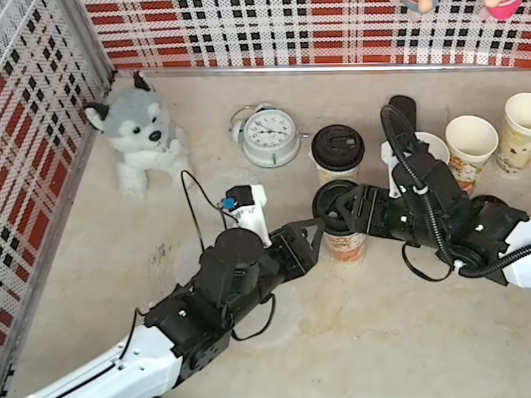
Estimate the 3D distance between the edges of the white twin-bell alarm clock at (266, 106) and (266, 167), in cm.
13.0
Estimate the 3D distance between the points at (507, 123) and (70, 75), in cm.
89.2
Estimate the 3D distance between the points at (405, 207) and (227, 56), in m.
0.754
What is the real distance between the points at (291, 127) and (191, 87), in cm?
32.1
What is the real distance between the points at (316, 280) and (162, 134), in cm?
36.5
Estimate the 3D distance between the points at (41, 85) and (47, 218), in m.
0.257
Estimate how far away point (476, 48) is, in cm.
126.8
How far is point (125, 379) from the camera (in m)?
0.522
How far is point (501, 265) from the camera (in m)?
0.562
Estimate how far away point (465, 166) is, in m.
0.907
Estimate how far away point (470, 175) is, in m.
0.928
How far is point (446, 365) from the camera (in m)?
0.844
